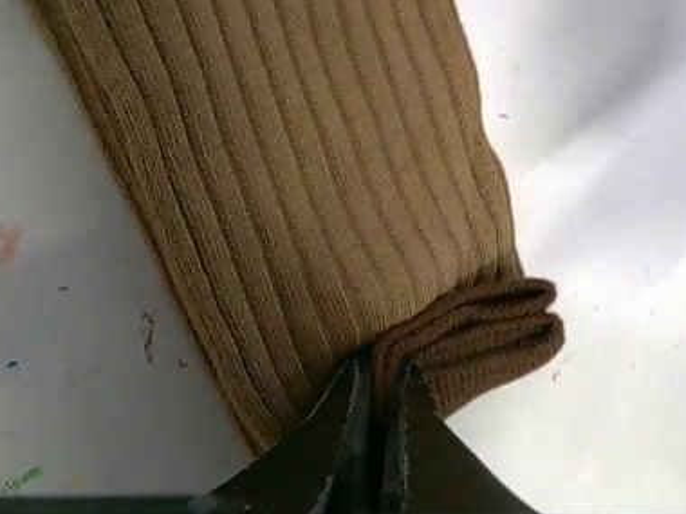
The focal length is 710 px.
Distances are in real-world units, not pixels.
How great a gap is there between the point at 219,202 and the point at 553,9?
104mm

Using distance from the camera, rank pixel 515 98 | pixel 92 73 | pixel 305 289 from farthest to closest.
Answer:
pixel 515 98 → pixel 305 289 → pixel 92 73

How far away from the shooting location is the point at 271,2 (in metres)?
0.123

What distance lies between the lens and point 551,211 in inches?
7.41

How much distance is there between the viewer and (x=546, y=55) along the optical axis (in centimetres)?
17.6

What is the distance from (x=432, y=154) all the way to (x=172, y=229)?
5.5cm

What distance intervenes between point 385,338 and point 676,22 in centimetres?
14.5

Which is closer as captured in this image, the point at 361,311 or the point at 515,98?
the point at 361,311

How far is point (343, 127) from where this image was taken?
13.5 cm

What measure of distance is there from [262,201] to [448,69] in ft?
0.165

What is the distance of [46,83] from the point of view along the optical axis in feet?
0.355

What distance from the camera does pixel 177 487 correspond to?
0.133 m

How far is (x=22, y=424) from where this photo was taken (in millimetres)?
114

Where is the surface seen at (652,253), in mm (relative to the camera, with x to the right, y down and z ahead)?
(103, -1, 226)

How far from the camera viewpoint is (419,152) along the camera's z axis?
0.144m

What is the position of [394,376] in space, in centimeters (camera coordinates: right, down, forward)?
(1.0, 2.3, 13.3)

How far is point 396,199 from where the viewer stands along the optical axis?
141 mm

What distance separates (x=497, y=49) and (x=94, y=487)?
4.91 inches

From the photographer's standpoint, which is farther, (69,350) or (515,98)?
(515,98)

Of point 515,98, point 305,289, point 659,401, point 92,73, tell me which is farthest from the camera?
point 659,401

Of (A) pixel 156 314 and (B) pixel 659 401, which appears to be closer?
(A) pixel 156 314

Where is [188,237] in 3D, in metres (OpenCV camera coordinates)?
(-0.025, -0.003, 0.121)

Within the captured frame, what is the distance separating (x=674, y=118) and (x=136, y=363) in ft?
0.597
